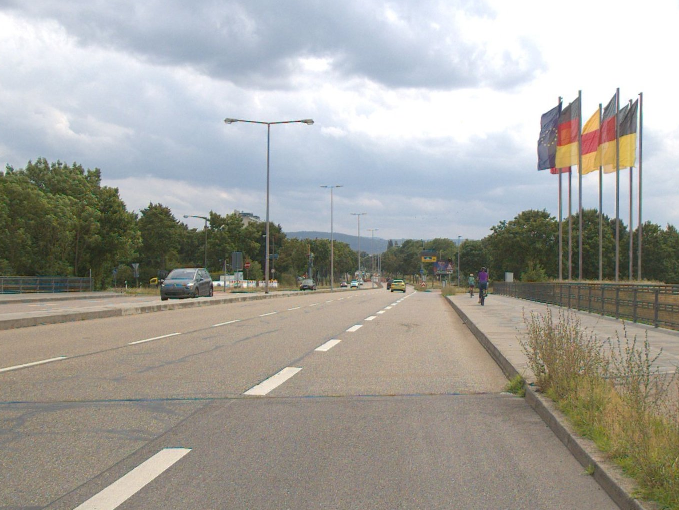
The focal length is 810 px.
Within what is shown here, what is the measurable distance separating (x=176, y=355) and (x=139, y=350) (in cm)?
115

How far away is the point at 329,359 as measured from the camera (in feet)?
46.7

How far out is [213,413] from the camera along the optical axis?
853cm

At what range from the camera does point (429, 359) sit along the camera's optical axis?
14.6 m

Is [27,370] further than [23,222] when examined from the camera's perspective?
No

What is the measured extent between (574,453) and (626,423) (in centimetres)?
50

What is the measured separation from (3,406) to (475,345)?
1136 centimetres

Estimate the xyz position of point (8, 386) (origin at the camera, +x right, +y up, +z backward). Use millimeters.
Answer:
(-4086, -1540, -10046)

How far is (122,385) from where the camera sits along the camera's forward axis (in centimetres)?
1031

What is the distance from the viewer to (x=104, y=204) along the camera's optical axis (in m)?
63.4

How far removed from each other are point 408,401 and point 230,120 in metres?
42.5

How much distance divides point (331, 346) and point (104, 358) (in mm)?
5008

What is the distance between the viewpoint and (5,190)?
179 feet

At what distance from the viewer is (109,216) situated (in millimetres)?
63476

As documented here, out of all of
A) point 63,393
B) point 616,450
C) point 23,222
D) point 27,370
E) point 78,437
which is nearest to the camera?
point 616,450

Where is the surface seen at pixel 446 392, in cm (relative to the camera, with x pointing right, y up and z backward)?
(139, -170, -1046)

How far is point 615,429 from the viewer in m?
6.68

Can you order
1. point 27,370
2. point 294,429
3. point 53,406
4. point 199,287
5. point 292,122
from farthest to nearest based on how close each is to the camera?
point 292,122, point 199,287, point 27,370, point 53,406, point 294,429

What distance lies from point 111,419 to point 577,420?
14.9 ft

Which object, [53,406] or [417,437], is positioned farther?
[53,406]

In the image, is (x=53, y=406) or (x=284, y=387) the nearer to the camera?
(x=53, y=406)

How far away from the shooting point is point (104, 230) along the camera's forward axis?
63580mm

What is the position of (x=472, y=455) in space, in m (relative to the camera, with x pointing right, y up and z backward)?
(1.13, -1.63, -6.85)
